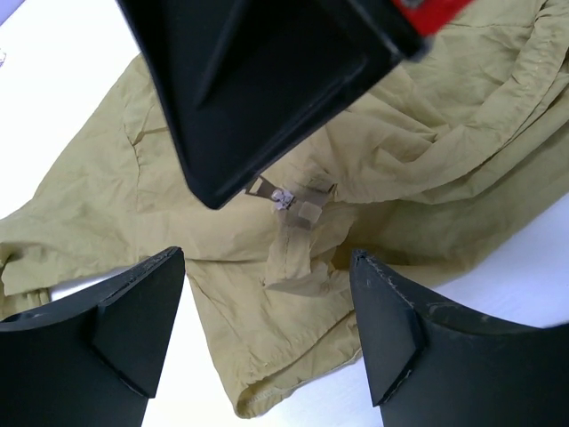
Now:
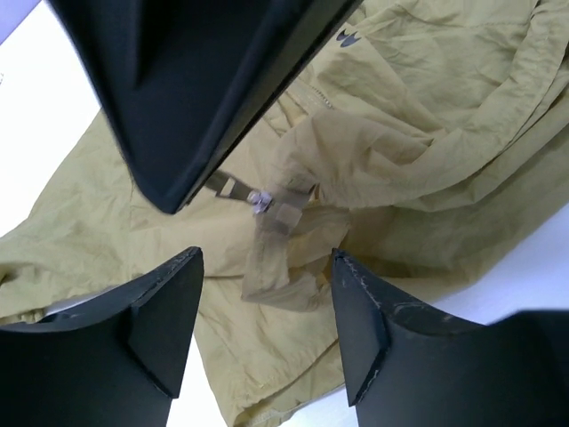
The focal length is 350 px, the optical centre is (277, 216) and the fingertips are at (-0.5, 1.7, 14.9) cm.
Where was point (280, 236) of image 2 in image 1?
[303, 231]
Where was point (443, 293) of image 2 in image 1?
[440, 280]
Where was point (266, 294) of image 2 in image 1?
[287, 282]
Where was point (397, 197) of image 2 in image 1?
[402, 192]
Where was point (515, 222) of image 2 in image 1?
[510, 215]
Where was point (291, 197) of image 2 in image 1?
[311, 196]
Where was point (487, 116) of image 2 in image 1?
[489, 115]
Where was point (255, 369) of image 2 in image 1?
[259, 349]
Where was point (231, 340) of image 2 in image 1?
[236, 320]
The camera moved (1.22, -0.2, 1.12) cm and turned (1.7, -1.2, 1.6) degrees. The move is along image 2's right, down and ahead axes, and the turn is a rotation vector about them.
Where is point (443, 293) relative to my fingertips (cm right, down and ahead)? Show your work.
Same point in image 1: (440, 280)
Lens distortion: small
Corrected for the turn = (440, 280) rotated by (-1.7, 1.2, -1.6) degrees = (452, 287)
Shift in x = 452 - 443 = 9 px, too small to triangulate
Estimated depth ≈ 26.2 cm
Right of the camera = (x - centre x) * depth / focal length = (443 - 277) * 26.2 / 350 = 12.4 cm
Down from the camera = (y - centre y) * depth / focal length = (293 - 216) * 26.2 / 350 = 5.8 cm
From the fingertips = (right, down, depth) - fingertips = (12.4, 5.8, 26.2) - (-0.5, 1.7, 14.9) = (12.9, 4.1, 11.3) cm
Between the fingers? no
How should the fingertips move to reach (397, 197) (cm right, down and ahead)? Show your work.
Same point in image 1: (402, 192)
Lens distortion: small
Corrected for the turn = (402, 192) rotated by (-1.7, 1.2, -1.6) degrees = (410, 199)
Shift in x = 410 - 397 = 13 px
Pixels from centre = 410 - 277 = 133 px
Depth = (focal length * move right - pixels from centre * move ahead) / shift = (350 * 1.22 - 133 * 1.12) / 13 = (427 - 148.96) / 13 = 278.04 / 13 = 21.4 cm
Right of the camera = (x - centre x) * depth / focal length = (397 - 277) * 21.4 / 350 = 7.3 cm
Down from the camera = (y - centre y) * depth / focal length = (197 - 216) * 21.4 / 350 = -1.2 cm
From the fingertips = (right, down, depth) - fingertips = (7.3, -1.2, 21.4) - (-0.5, 1.7, 14.9) = (7.8, -2.9, 6.5) cm
Between the fingers? no
